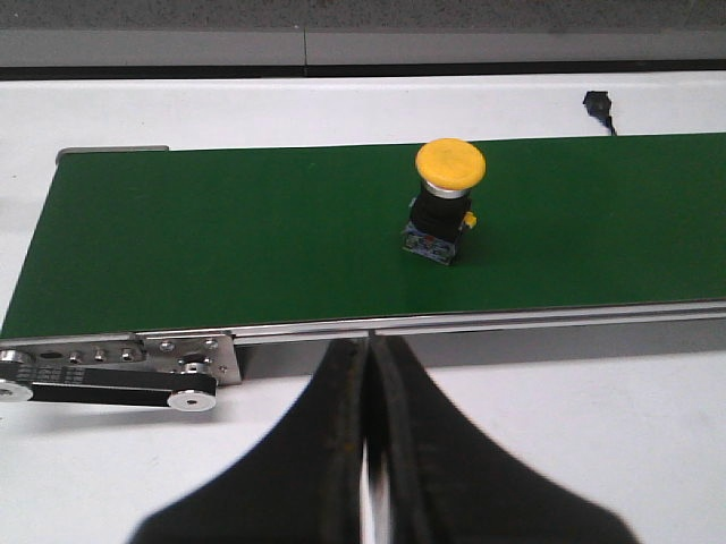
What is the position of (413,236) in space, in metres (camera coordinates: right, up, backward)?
(0.031, 0.007, -0.344)

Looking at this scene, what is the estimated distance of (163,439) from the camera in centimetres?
34.9

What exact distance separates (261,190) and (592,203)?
0.755 ft

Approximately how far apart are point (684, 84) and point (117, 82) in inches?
23.09

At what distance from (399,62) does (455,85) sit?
0.062 meters

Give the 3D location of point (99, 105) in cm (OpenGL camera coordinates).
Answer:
(-25.3, 13.5, -53.7)

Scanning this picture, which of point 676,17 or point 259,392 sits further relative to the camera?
point 676,17

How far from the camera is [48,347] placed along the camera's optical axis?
0.313 m

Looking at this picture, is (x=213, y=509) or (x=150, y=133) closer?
(x=213, y=509)

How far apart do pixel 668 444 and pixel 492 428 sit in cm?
11.2

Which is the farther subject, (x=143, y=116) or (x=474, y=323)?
(x=143, y=116)

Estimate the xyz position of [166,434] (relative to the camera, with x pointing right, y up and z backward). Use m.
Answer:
(-0.124, -0.118, -0.350)

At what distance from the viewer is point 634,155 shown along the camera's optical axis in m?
0.418

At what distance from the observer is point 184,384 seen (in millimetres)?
322

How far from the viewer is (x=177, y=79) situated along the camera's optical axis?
0.564 metres

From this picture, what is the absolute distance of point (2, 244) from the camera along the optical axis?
1.436ft

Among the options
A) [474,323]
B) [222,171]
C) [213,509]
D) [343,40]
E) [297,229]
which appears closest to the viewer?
[213,509]

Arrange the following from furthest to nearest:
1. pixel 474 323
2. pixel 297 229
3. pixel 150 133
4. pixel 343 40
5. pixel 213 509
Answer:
pixel 343 40 > pixel 150 133 > pixel 297 229 > pixel 474 323 > pixel 213 509

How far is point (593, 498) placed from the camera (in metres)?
0.337

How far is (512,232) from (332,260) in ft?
0.396

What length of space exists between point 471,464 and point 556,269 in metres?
0.302

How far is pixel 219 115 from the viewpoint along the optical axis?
536 millimetres

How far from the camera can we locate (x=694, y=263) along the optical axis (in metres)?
0.359
